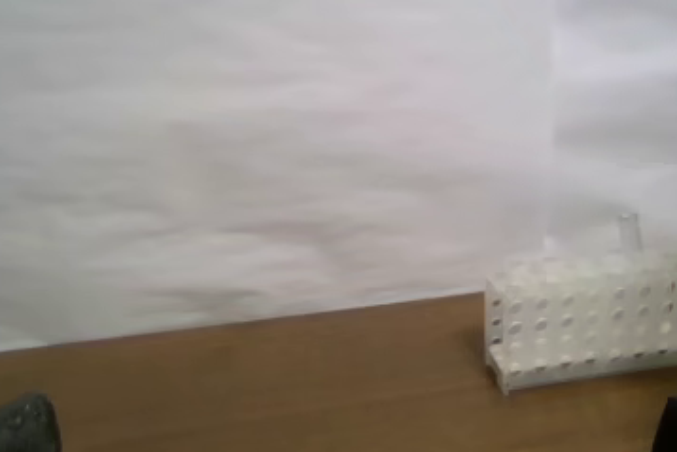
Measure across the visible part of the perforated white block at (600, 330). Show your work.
True size ≈ 9.9 cm
Edge pixels: (590, 259), (607, 373)
Apparent size = √((607 - 590)² + (373 - 259)²) = 115 px
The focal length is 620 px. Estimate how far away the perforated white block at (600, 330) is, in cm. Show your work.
Depth = focal length × true size / apparent size = 620 × 9.9 / 115 = 53.4 cm
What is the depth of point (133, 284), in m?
0.636
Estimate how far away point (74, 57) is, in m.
0.559
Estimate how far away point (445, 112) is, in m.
0.618
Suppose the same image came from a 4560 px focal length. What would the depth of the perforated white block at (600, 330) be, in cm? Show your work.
Depth = focal length × true size / apparent size = 4560 × 9.9 / 115 = 392.6 cm
